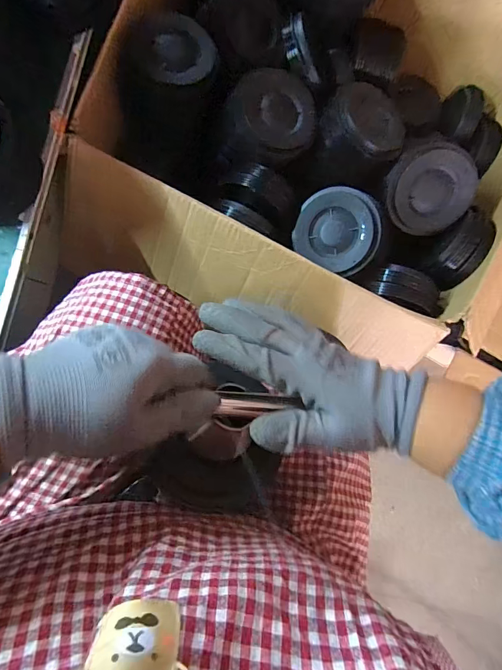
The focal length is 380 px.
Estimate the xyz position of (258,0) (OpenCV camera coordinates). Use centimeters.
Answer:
(1.1, -46.4, 52.5)

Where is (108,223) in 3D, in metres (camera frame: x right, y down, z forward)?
(-0.204, -0.159, 0.539)

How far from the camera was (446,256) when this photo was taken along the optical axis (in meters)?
0.56

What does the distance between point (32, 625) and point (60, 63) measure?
1.826 feet

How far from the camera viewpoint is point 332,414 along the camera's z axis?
24.9 cm

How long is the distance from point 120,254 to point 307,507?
0.43 metres

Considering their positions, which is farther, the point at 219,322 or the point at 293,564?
the point at 219,322

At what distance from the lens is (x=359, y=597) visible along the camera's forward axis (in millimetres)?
206

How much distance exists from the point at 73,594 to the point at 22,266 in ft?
1.23

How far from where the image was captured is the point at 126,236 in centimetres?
55.0

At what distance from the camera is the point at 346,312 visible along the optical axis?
53.4cm

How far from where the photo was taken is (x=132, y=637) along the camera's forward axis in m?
0.15

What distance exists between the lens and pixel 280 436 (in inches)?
9.49

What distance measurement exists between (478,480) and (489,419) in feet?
0.13

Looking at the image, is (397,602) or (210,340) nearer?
(210,340)

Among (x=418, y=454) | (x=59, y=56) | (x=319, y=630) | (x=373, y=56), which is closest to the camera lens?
(x=319, y=630)

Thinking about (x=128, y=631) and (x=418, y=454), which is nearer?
(x=128, y=631)

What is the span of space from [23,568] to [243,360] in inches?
6.86

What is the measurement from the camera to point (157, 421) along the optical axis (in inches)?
8.68

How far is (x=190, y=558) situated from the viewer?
0.722ft

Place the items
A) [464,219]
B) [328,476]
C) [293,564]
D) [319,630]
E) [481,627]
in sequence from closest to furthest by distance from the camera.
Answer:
1. [319,630]
2. [293,564]
3. [328,476]
4. [464,219]
5. [481,627]

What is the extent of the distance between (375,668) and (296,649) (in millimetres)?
36

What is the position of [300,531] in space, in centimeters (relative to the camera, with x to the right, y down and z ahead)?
(4.6, 18.3, 35.2)
